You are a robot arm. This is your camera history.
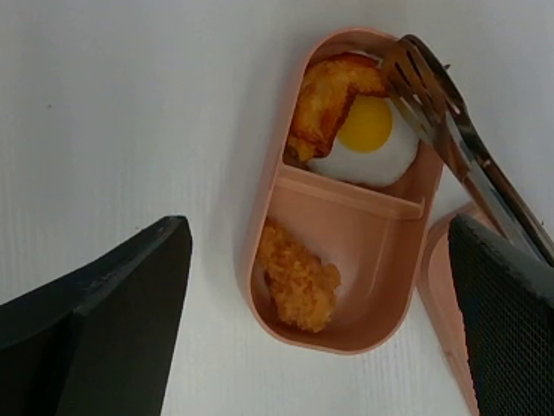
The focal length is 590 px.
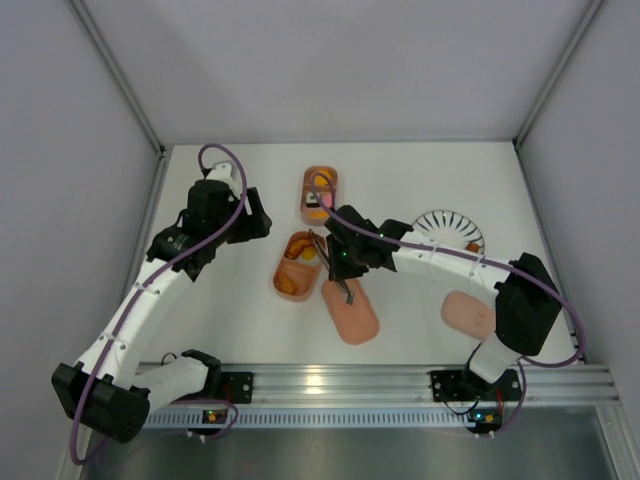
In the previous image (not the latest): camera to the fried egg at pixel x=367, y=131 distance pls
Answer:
~367 millimetres
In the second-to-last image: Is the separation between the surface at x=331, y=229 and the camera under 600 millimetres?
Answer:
Yes
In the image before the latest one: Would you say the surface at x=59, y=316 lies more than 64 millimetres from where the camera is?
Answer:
Yes
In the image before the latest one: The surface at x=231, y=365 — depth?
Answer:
~378 millimetres
